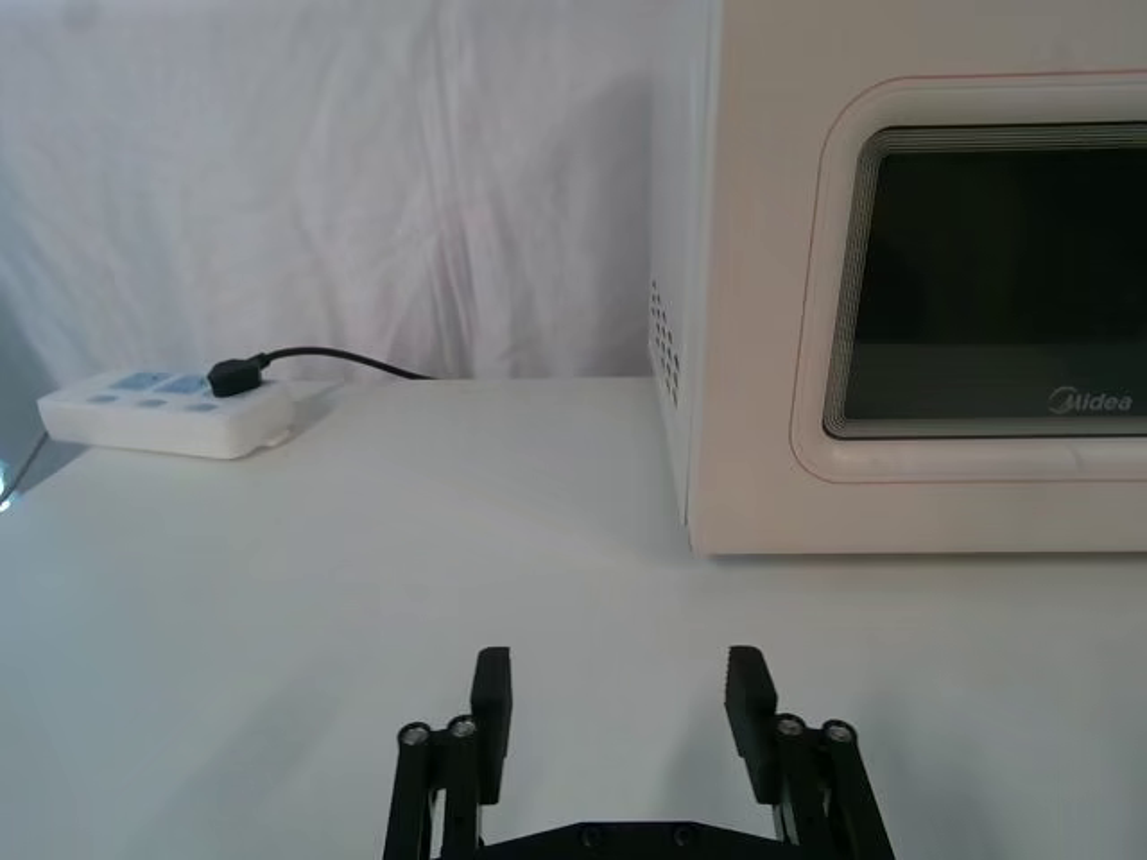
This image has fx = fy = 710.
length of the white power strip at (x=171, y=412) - 0.181 m
